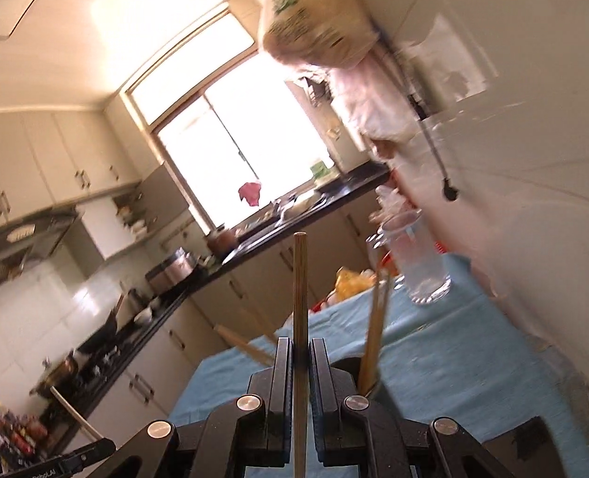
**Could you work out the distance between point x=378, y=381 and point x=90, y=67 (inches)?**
~96.7 in

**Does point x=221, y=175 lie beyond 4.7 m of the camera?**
no

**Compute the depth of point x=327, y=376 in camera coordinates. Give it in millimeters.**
~86 mm

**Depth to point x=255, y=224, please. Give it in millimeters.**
~2179 mm

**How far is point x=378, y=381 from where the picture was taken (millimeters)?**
~245 mm

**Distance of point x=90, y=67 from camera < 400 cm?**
yes

